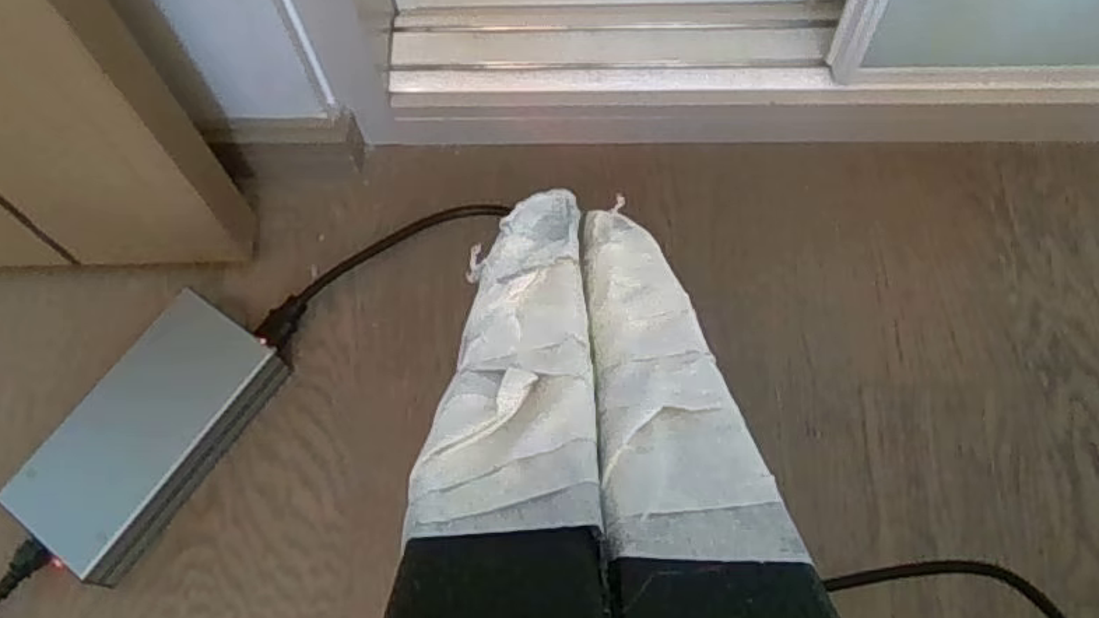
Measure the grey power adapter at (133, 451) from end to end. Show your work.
Physical size ≈ 20.4 cm
Endpoints: (49, 548), (242, 328)
Size in pixels = √((242 - 49)² + (548 - 328)²) = 293 px
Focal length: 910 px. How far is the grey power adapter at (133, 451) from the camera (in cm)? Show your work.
Distance = focal length × physical size / size in pixels = 910 × 20.4 / 293 = 63.4 cm
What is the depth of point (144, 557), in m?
0.69
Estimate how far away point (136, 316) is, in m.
0.79
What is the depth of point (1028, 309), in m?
0.73
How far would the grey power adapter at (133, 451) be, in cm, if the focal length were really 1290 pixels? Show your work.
Distance = focal length × physical size / size in pixels = 1290 × 20.4 / 293 = 89.8 cm
